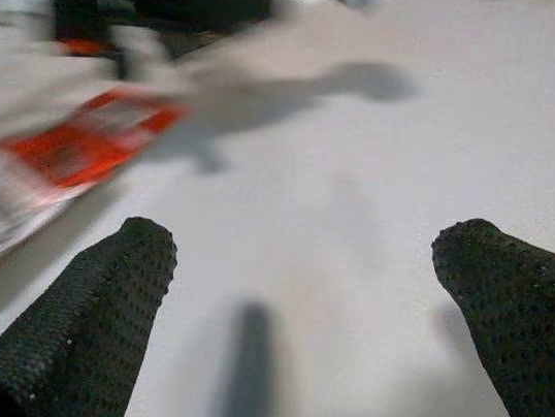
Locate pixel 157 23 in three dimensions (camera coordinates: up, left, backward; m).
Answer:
(0.083, 0.054, -0.185)

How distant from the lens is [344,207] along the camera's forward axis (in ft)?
0.647

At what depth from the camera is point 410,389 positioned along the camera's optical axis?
0.447 feet

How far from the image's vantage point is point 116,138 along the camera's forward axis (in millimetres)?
228

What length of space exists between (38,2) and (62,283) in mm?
149

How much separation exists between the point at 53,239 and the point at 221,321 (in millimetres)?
88

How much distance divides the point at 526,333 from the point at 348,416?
0.077 metres

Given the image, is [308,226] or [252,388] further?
[308,226]

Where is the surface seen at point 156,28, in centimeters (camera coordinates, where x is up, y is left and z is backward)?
(8.2, 5.5, -18.7)

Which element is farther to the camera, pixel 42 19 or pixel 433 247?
pixel 42 19

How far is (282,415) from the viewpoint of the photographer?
0.436 ft

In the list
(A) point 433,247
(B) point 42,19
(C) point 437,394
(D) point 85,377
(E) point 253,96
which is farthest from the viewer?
(E) point 253,96

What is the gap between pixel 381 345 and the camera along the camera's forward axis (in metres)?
0.148

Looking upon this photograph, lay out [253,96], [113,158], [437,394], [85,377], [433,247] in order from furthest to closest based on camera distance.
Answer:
[253,96] → [113,158] → [437,394] → [433,247] → [85,377]

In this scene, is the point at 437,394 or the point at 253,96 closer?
the point at 437,394

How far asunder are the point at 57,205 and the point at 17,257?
28mm

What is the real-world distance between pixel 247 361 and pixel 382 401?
0.151ft

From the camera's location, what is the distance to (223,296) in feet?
0.535

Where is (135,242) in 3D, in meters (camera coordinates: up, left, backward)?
(-0.007, 0.029, -0.085)

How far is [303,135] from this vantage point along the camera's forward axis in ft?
0.782

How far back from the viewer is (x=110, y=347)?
71 mm

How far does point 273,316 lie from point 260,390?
0.028 meters

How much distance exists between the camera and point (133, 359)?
0.263 ft
